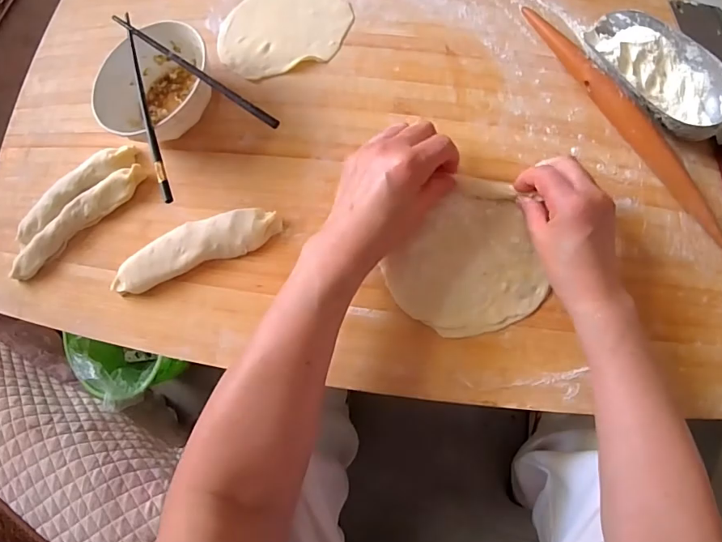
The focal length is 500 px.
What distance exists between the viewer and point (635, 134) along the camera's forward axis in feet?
1.349

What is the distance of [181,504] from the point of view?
29.0 centimetres

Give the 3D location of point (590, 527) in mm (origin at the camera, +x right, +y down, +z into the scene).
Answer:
(194, 226, 360)

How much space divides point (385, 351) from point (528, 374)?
12.8 cm

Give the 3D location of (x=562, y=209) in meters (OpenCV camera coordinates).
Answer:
(0.148, -0.046, 0.345)

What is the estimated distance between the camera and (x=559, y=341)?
16.40 inches

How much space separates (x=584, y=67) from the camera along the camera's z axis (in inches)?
16.44

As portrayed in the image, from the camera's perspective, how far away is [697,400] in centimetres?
38.8

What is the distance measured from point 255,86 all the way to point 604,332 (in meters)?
0.401

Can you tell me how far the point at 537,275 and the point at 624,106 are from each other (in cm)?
18.7

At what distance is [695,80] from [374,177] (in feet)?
1.212

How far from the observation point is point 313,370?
356mm

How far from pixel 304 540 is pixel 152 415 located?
0.485 m

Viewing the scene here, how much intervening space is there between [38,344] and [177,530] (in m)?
0.711

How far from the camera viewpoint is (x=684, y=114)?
1.383 feet

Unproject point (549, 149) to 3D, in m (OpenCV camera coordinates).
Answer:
(0.177, -0.116, 0.440)

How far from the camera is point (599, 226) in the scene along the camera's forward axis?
0.346 metres

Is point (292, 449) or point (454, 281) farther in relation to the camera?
point (454, 281)

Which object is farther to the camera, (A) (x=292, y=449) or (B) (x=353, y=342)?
(B) (x=353, y=342)

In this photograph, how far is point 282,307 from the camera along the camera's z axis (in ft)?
1.204
